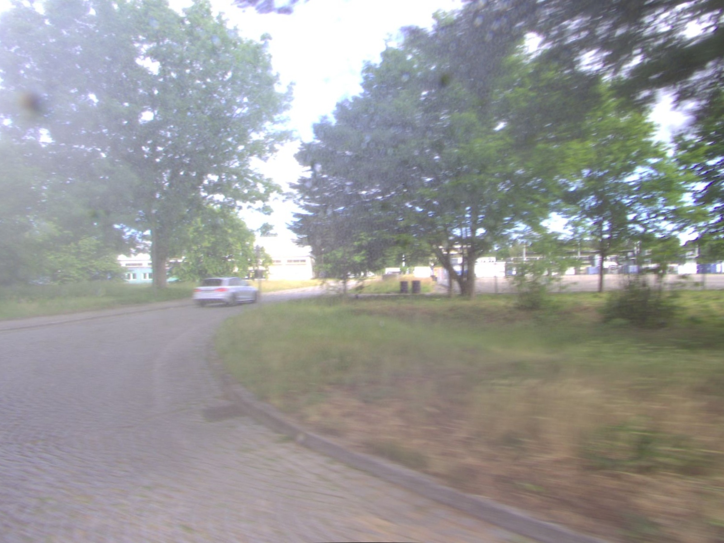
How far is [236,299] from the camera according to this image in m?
22.1

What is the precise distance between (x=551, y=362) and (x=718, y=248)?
20.8 m

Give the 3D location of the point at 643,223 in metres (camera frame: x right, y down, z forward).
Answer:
(12.91, -2.09, 20.32)

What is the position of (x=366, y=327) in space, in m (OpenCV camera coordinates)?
(0.09, 1.24, 10.16)

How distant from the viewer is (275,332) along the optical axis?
379 inches

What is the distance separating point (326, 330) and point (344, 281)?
27.8 feet

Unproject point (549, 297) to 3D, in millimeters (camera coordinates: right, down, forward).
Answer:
(5548, 735, 13118)

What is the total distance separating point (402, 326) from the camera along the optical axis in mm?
10124

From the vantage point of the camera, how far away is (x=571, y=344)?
24.0 feet

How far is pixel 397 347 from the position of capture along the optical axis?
7212 mm

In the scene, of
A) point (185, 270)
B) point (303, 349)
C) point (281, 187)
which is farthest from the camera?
point (185, 270)

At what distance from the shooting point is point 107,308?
20655 mm

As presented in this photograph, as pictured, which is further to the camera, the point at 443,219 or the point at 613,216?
the point at 613,216

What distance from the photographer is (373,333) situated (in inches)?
352

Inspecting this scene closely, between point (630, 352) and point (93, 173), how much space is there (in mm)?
26758

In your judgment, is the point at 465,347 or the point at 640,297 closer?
the point at 465,347

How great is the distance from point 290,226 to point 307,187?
221cm

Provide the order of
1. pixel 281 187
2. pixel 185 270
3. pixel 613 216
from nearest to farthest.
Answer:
pixel 613 216 < pixel 281 187 < pixel 185 270

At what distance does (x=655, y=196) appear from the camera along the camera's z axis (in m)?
21.4

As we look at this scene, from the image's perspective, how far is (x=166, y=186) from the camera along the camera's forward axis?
27.4 meters

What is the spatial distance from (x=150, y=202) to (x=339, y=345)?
24.7 meters

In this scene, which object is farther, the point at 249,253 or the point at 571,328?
the point at 249,253

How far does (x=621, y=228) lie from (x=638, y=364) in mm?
16983
